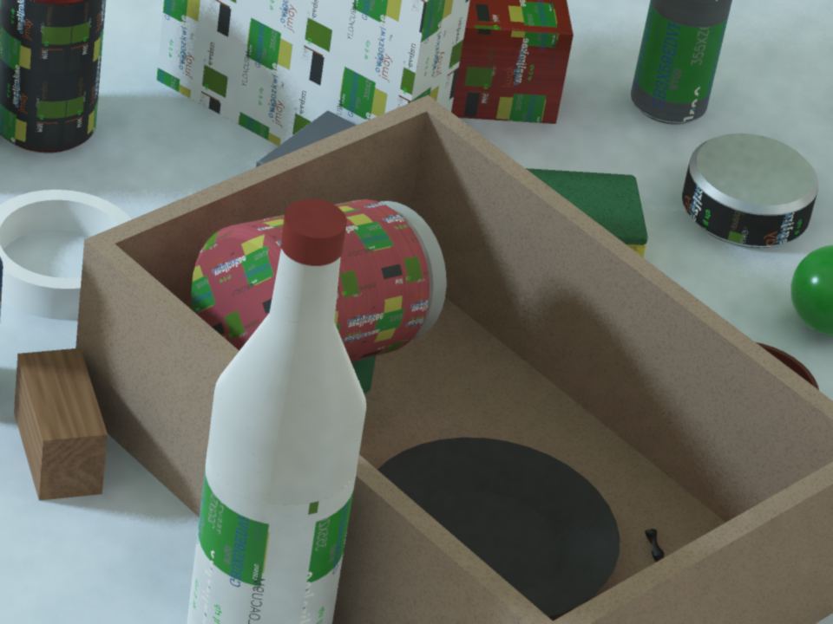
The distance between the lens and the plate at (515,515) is 1.77 meters.
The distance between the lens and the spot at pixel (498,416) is 1.84 meters.
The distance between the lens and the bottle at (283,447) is 1.51 meters.
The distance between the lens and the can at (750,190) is 1.99 meters.
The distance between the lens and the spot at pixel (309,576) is 1.58 meters.
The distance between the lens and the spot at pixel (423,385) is 1.85 meters.
